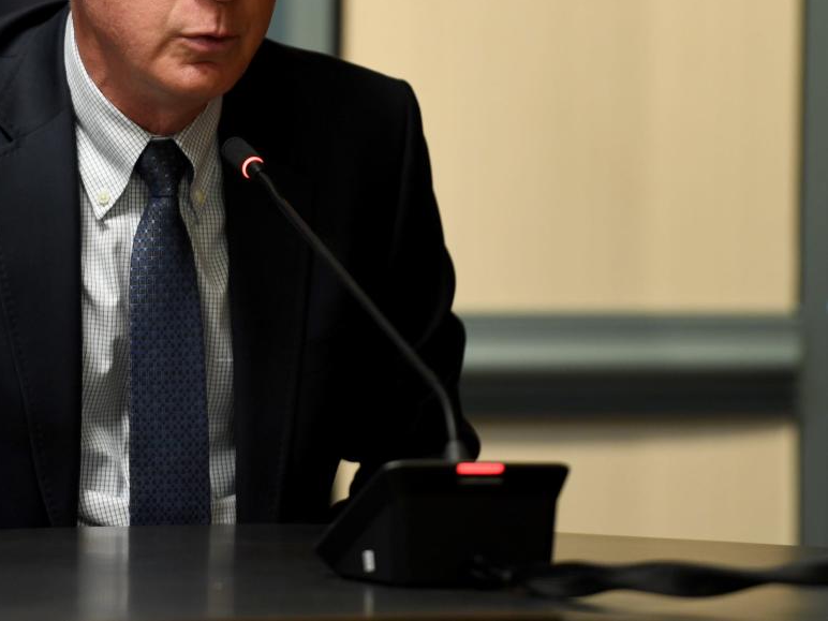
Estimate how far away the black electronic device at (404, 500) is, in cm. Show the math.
Endpoints: (221, 146), (560, 493)
Physical size ≈ 31.3 cm
Size in the image = √((560 - 221)² + (493 - 146)²) = 485 px
Focal length ≈ 9040 px
Distance = focal length · physical size / size in the image = 9040 · 31.3 / 485 = 583.4 cm
